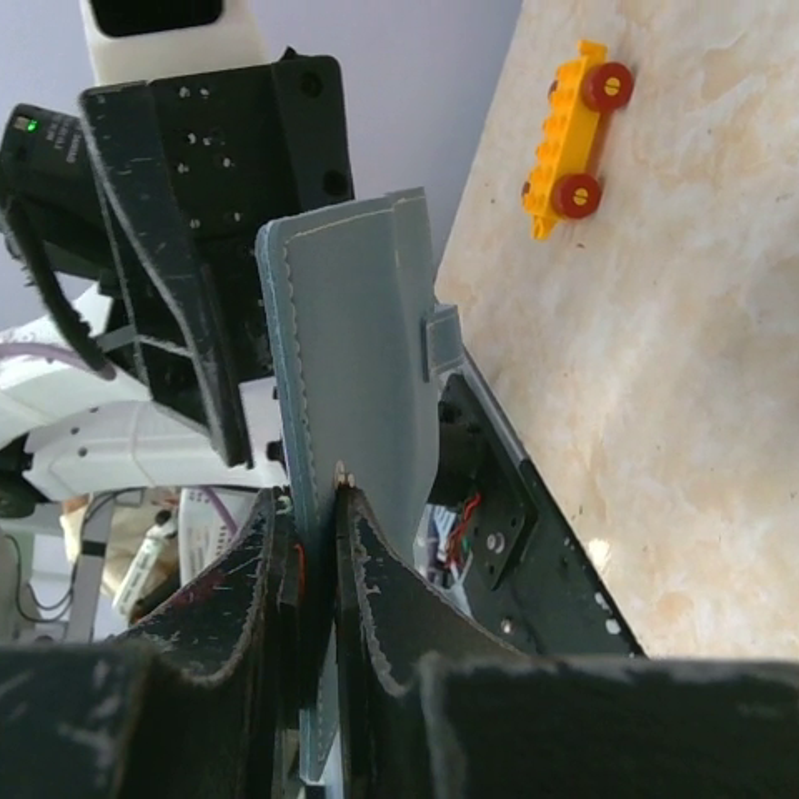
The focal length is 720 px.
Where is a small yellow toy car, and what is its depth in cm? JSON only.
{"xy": [590, 90], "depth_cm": 42.3}
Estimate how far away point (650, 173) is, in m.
0.392
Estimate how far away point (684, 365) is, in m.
0.339
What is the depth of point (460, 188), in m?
0.733
